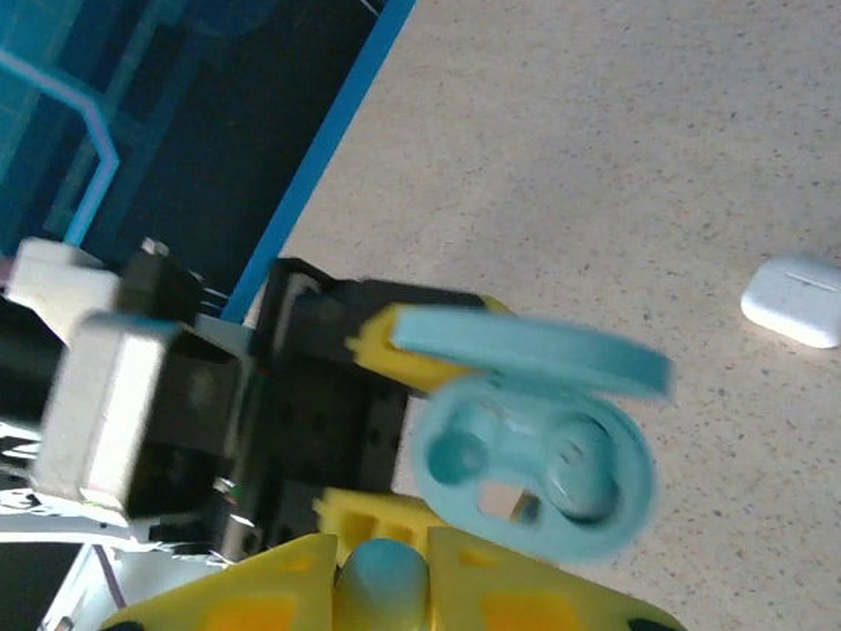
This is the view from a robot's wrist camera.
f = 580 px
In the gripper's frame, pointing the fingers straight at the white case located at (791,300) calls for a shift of 24 cm to the right and 5 cm down.
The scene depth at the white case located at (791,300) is 33 cm.
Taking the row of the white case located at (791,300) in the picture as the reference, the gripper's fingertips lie below it.
